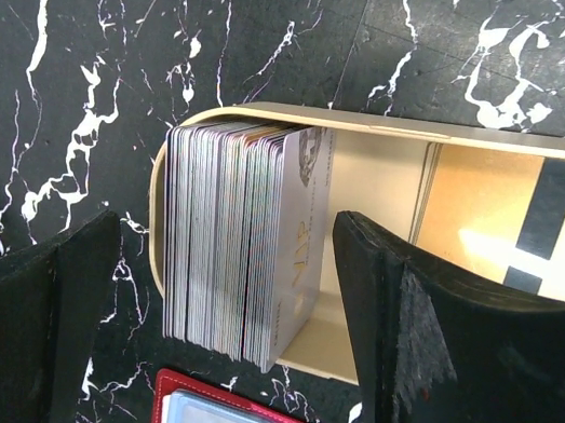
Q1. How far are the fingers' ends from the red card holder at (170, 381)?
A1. Roughly 5.8 inches

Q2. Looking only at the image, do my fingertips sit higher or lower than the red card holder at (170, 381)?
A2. Higher

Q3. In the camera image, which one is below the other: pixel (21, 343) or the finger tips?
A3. Pixel (21, 343)

